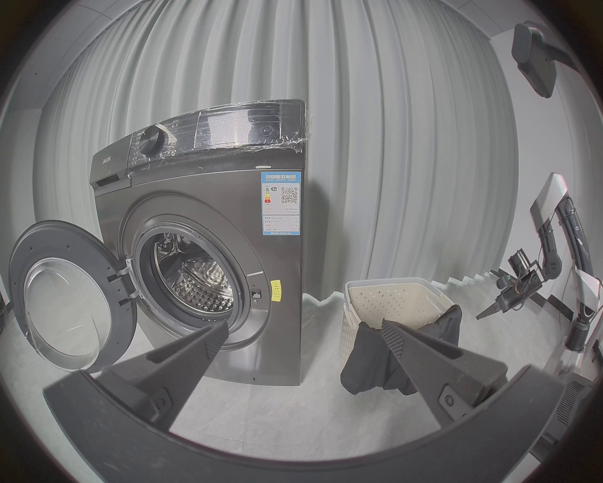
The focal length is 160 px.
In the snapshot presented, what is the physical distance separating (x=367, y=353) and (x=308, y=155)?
866 mm

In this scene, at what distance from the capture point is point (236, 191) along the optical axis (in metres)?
0.267

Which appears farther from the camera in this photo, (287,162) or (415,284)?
(415,284)

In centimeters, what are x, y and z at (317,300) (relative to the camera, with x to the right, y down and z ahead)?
(10.4, 38.5, 102.4)

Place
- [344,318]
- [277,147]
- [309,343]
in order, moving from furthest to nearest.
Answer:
1. [309,343]
2. [344,318]
3. [277,147]

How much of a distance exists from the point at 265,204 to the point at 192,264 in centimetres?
57.6

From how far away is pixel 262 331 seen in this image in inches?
15.00

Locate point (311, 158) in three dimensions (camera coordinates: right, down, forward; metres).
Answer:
(0.054, -0.429, 0.787)

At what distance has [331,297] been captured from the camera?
3.460ft

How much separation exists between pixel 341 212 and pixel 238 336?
2.473ft

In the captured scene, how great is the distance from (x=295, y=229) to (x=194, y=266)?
1.915ft

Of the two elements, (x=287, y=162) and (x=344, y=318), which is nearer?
(x=287, y=162)

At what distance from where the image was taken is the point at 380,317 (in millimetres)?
667

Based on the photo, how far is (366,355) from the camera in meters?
0.372

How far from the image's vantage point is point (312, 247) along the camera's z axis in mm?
917

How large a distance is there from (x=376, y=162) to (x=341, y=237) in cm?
45.5

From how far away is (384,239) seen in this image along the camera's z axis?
0.922m

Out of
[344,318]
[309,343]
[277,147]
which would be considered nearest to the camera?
[277,147]

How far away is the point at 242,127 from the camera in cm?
22.8

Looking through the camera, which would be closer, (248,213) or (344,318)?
(248,213)

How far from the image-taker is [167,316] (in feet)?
1.240

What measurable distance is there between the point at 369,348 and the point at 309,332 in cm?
47.1

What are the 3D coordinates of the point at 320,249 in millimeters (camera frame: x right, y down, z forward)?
(107, 44, 891)
